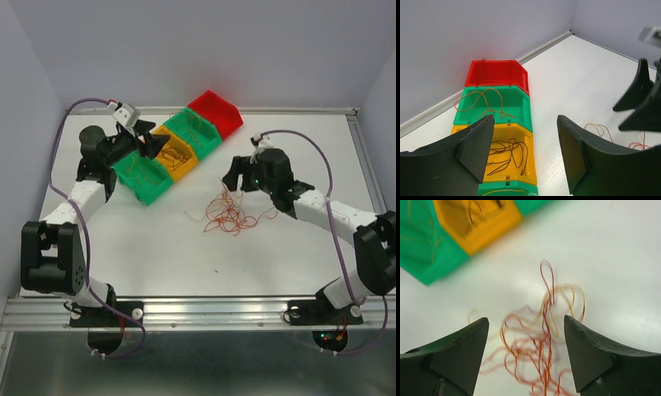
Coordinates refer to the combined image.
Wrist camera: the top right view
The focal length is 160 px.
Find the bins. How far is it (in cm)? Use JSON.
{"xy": [496, 62], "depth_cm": 50.8}
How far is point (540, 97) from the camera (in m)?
0.518
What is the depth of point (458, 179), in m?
0.080
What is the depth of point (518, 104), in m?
0.475
